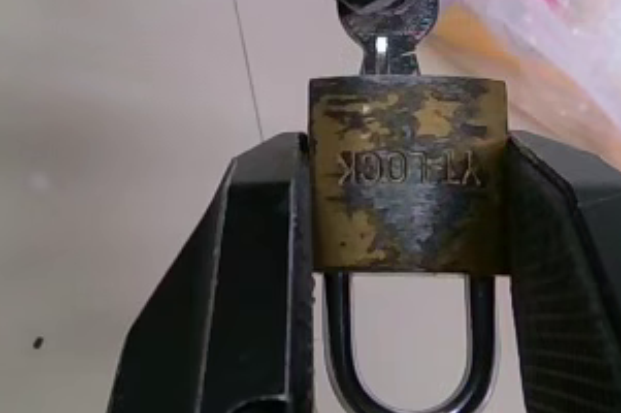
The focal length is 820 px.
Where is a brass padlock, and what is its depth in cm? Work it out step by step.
Location: (407, 149)
Edges: (408, 77), (408, 271)
Size in the image = 271 - 77 = 194 px
Actual size ≈ 2.3 cm
Distance = focal length * actual size / size in the image = 820 * 2.3 / 194 = 9.7 cm
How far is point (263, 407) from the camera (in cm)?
6.0
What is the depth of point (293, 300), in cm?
6.7
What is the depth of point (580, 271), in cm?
6.8
